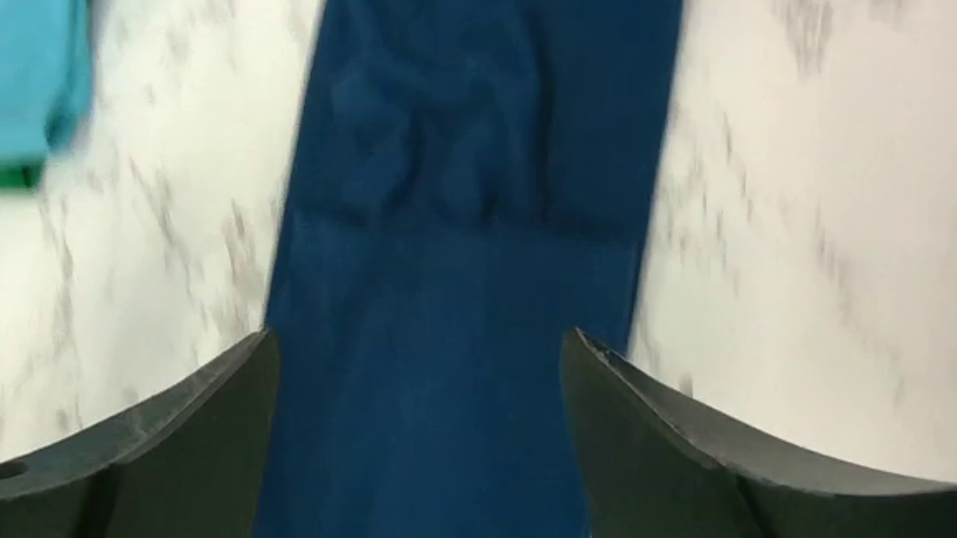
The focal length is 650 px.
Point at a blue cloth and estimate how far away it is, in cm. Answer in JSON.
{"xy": [474, 175], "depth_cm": 37.7}
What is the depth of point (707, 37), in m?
0.369
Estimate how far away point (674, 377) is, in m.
0.336
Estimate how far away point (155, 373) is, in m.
0.442
